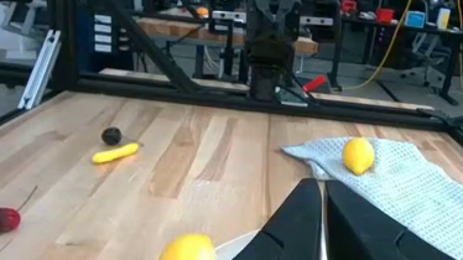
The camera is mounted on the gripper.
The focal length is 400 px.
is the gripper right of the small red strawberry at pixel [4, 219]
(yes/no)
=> yes
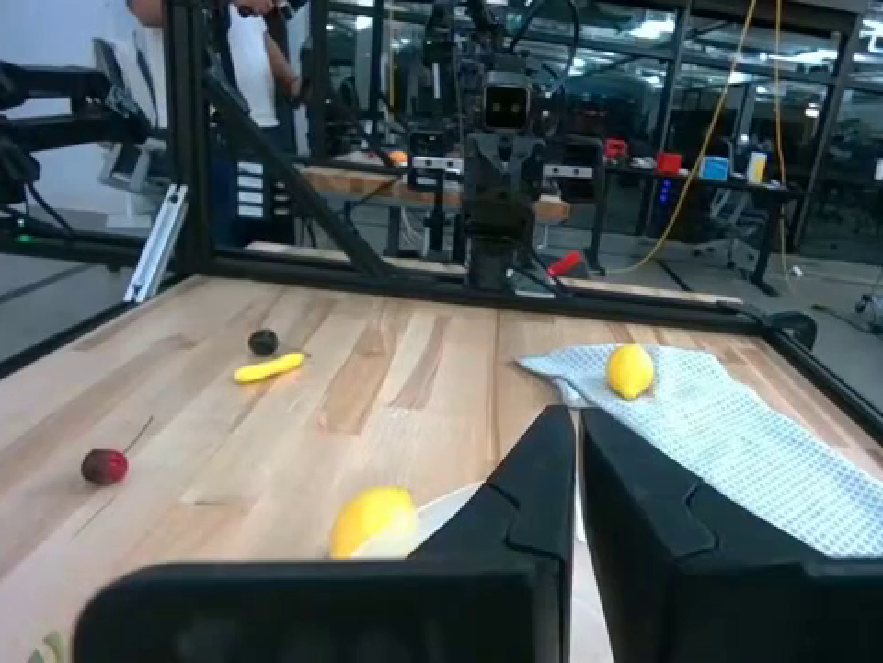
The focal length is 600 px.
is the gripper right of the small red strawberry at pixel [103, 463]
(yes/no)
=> yes
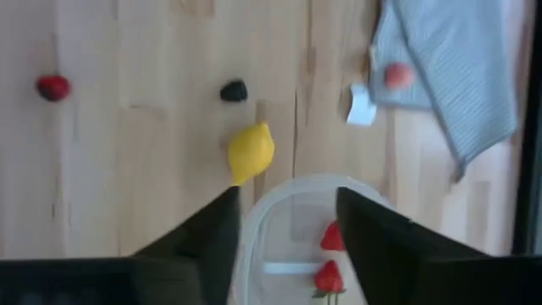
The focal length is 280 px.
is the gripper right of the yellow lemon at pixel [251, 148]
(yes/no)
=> yes
